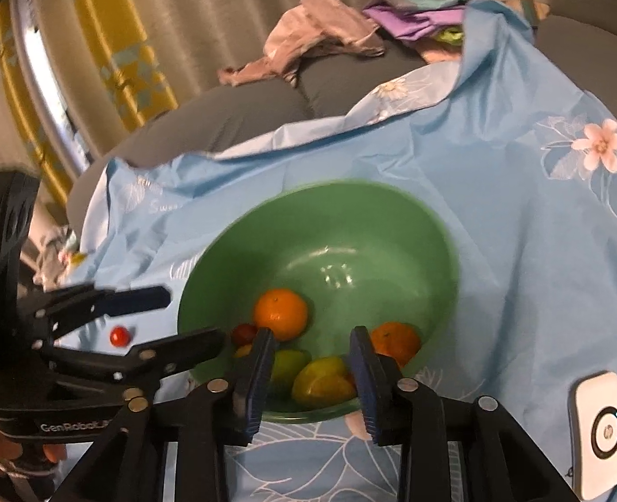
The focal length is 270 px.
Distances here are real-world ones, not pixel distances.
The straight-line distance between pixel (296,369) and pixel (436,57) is 0.619 metres.
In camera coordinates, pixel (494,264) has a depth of 0.218 metres.
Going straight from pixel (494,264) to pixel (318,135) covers 0.394 metres.
